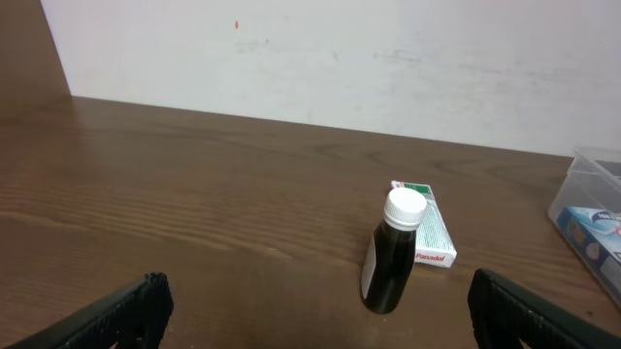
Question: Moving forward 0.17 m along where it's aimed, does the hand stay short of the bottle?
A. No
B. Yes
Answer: A

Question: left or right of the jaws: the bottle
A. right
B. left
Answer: A

